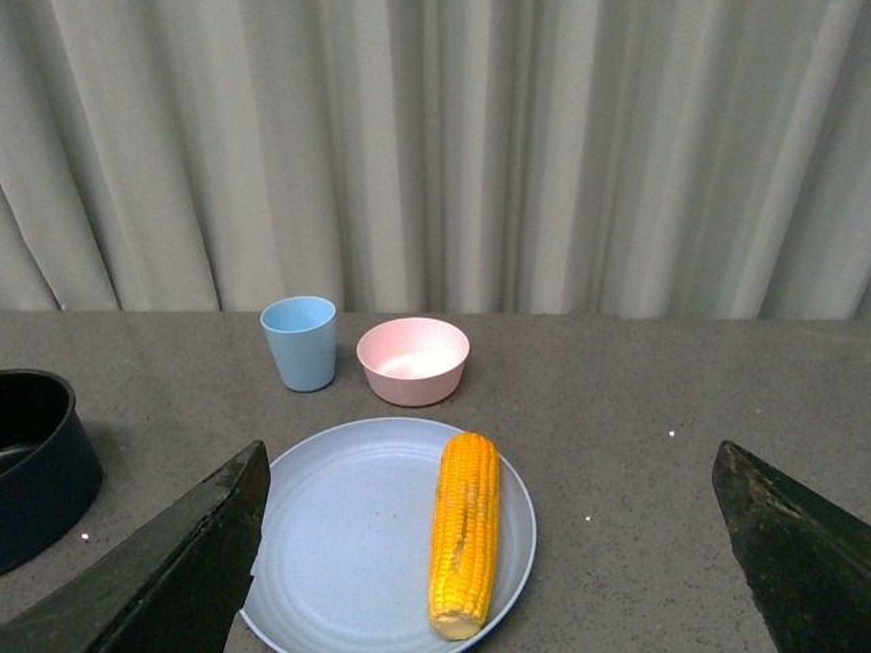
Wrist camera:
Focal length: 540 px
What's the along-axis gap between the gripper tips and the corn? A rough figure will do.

16 centimetres

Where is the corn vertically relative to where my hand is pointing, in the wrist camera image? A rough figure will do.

24 centimetres down

